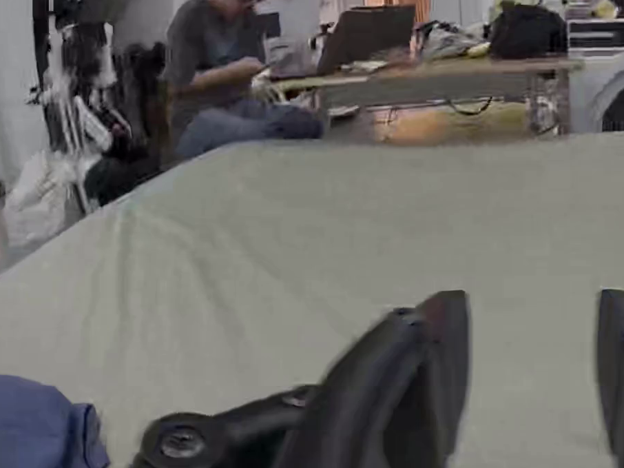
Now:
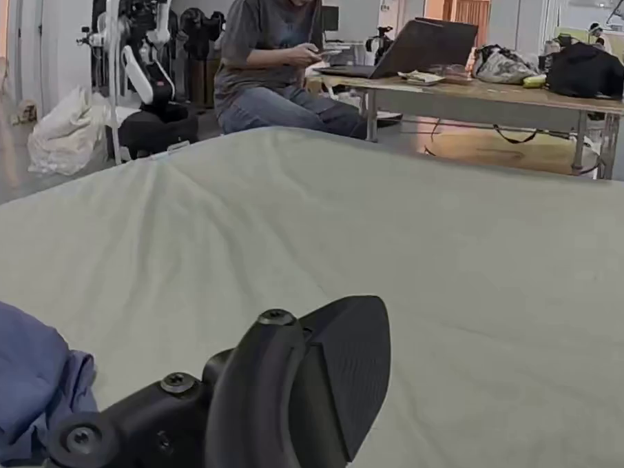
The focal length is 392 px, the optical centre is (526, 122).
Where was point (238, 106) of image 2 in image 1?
[192, 131]
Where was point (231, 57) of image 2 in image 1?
[177, 84]
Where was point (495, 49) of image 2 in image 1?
[435, 25]
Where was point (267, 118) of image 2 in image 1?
[221, 137]
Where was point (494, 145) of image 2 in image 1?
[451, 120]
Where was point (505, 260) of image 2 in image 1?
[469, 233]
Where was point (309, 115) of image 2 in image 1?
[262, 126]
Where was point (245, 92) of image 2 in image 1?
[196, 116]
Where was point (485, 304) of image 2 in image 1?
[454, 279]
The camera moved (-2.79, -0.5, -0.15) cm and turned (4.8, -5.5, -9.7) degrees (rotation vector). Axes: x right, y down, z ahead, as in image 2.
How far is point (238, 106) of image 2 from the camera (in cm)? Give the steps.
Same point in image 1: (192, 131)
Lens distortion: too large to triangulate
Depth ≈ 118.8 cm
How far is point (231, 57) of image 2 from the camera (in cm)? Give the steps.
Same point in image 1: (177, 84)
Lens distortion: too large to triangulate
Depth ≈ 123.8 cm
